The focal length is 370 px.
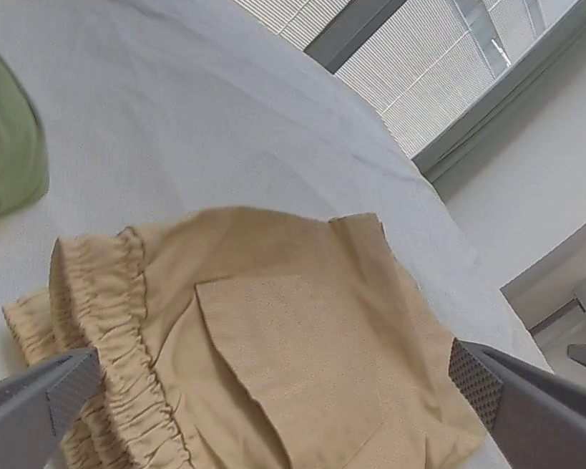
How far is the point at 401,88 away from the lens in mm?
1691

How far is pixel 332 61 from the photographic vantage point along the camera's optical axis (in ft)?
4.506

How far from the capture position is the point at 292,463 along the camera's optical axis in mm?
160

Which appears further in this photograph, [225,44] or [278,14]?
[278,14]

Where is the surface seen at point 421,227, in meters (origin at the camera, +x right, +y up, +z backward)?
(0.281, 0.011, -0.795)

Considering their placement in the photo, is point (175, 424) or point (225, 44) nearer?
point (175, 424)

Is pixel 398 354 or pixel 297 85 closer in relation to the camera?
pixel 398 354

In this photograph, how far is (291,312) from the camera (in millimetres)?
251

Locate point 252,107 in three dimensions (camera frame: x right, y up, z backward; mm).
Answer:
(-56, 177, -493)

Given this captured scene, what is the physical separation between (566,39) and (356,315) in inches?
86.27

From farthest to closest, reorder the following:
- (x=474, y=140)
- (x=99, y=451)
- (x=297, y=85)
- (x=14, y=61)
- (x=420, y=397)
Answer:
(x=474, y=140)
(x=297, y=85)
(x=420, y=397)
(x=14, y=61)
(x=99, y=451)

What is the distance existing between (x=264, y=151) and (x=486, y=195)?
6.282 feet

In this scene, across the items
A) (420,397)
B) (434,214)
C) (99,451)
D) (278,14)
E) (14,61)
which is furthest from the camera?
(278,14)

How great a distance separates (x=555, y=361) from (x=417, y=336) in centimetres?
257.5

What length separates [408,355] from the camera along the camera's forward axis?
13.68 inches

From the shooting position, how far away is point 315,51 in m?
1.413

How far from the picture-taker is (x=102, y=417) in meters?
0.117

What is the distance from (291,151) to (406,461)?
38.7 centimetres

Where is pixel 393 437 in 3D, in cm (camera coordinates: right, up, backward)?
(6.7, -13.6, -23.4)

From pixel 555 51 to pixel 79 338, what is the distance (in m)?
2.355

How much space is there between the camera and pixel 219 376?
0.574 feet

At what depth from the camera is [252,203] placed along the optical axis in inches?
13.43

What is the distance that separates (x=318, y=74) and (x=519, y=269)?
1.521 m
